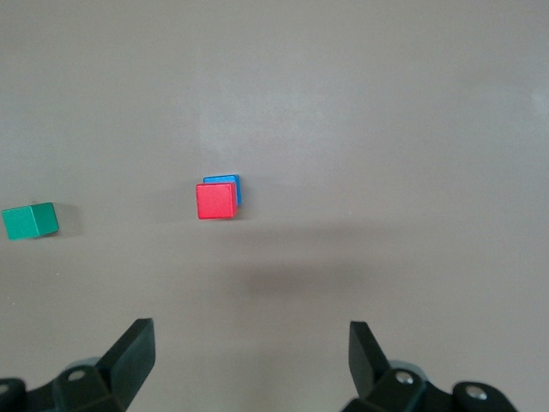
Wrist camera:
approach-axis distance from the fingertips to the blue block located at (229, 178) (centimetres) = 35.5
approach-axis distance from the fingertips to the red block located at (216, 197) (centimetres) = 30.3
Camera frame vertical offset sign from the tool axis for the blue block located at (229, 178) = up
